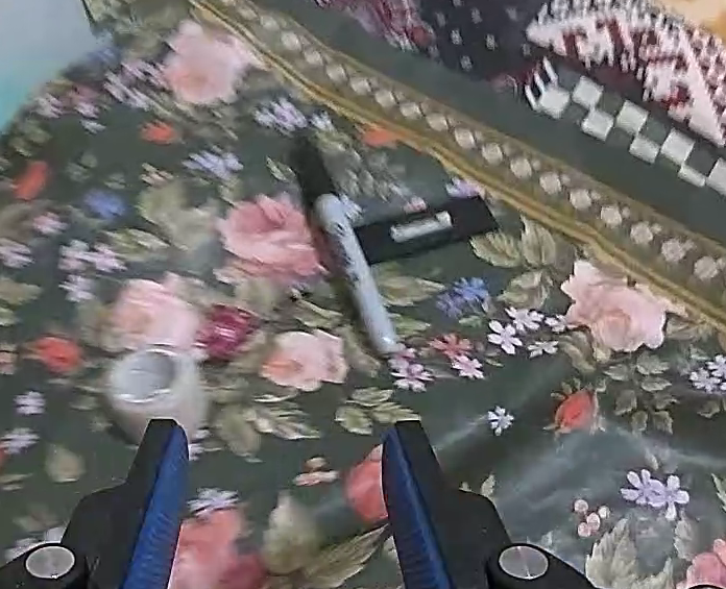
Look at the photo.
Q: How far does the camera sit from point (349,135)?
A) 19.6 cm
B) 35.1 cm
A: B
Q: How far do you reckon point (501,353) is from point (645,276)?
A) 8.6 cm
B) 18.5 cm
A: A
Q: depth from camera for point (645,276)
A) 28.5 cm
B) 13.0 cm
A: A
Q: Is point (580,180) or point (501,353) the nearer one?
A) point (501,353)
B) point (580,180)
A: A
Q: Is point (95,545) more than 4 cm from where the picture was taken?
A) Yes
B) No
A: A
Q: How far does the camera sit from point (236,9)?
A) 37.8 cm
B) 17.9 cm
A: A
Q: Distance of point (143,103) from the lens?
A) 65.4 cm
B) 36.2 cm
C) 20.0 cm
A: B
